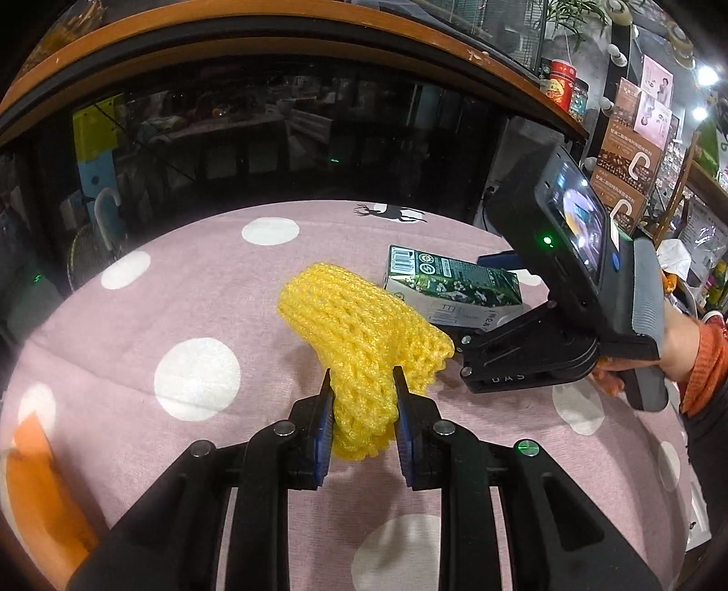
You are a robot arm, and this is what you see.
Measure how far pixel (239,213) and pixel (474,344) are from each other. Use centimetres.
That's roughly 33.4 cm.
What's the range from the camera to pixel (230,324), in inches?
Pixel (230,324) sits about 8.1 in away.
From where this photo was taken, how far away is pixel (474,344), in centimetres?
I'd estimate 17.0 cm.
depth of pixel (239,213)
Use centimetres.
About 34.2 cm from the camera.
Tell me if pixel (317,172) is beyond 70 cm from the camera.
yes
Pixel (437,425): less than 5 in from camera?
yes
